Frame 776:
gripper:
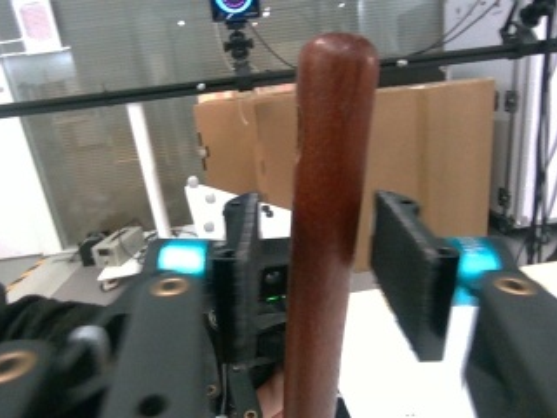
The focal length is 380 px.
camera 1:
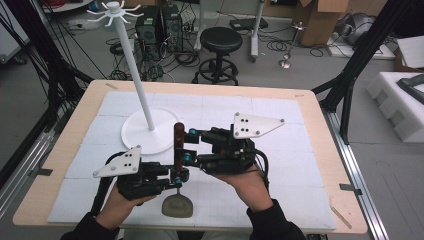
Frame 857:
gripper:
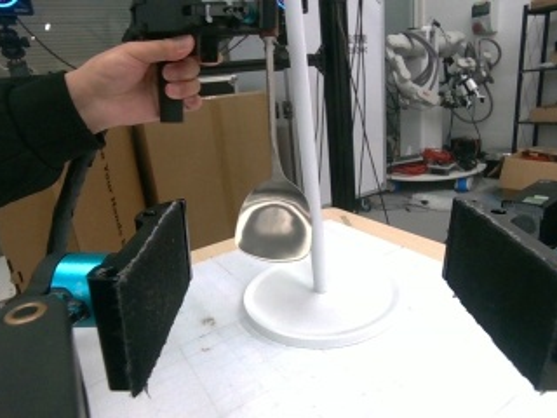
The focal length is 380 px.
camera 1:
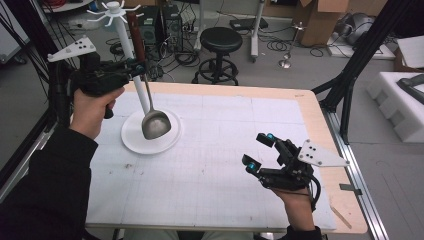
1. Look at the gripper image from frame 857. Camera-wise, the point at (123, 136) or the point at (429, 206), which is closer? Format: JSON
{"estimate": "point at (123, 136)"}
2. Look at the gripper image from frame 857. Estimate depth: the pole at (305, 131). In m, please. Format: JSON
{"estimate_m": 0.44}
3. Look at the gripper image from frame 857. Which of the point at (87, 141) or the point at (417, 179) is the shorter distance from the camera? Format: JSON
{"estimate": "point at (87, 141)"}
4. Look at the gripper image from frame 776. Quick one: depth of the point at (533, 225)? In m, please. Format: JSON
{"estimate_m": 1.34}
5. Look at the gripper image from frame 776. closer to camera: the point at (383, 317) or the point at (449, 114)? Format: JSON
{"estimate": "point at (383, 317)"}
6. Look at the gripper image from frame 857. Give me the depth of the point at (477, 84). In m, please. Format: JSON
{"estimate_m": 3.29}
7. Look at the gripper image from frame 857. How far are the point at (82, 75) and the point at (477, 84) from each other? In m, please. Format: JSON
{"estimate_m": 3.66}
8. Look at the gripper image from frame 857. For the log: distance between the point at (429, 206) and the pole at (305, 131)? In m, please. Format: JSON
{"estimate_m": 2.57}
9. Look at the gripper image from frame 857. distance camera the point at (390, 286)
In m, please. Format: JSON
{"estimate_m": 0.49}
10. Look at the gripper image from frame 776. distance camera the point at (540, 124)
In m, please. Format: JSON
{"estimate_m": 1.19}
